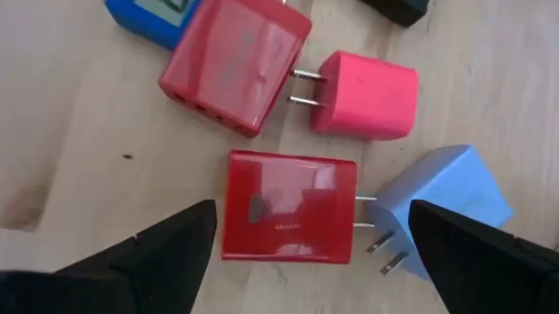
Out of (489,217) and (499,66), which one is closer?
(489,217)

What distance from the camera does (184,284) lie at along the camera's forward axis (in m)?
0.081

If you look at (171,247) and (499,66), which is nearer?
(171,247)

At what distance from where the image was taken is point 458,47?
6.82 inches

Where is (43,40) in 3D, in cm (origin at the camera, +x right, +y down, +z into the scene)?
(-10.2, -5.0, 12.9)

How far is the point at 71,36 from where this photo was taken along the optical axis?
0.131 meters

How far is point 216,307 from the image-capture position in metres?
0.138

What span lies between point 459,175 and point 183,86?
12.8 centimetres

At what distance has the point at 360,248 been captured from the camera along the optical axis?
154mm

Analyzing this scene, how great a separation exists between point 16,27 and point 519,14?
0.893 feet

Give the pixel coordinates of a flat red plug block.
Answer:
(287, 207)

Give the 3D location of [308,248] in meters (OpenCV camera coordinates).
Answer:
(0.012, 0.037, 0.119)

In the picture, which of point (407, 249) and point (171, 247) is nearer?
point (171, 247)

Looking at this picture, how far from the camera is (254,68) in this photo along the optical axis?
117mm

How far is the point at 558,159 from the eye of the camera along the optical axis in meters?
0.184

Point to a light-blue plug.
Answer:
[443, 205]

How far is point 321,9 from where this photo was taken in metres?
0.156

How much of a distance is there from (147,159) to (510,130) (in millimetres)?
208

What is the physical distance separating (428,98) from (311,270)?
0.380 feet
